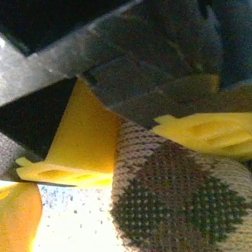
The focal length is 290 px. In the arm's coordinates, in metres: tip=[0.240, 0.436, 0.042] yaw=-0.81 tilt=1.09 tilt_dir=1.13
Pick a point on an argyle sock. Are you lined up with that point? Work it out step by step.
Argyle sock: pixel (184, 210)
Where the gripper would land if lowered straight down: (152, 194)
Offset right in the picture ≈ 0.020 m
Offset up in the picture ≈ -0.007 m
Picture right, in the arm's axes = (cos(yaw), sin(yaw)) = (cos(-0.81), sin(-0.81)) = (0.689, -0.724)
Picture up, in the arm's axes = (-sin(yaw), cos(yaw)) = (0.724, 0.689)
Move = offset right × picture right + offset up × picture up = 0.020 × (0.689, -0.724) + (-0.007) × (0.724, 0.689) = (0.009, -0.019) m
Target = tip + move = (0.240, 0.436) + (0.009, -0.019) = (0.249, 0.417) m
Length of the move = √(0.009² + (-0.019)²) = 0.021 m
Lined up (within 0.02 m)? 0.021 ≥ 0.02, so no
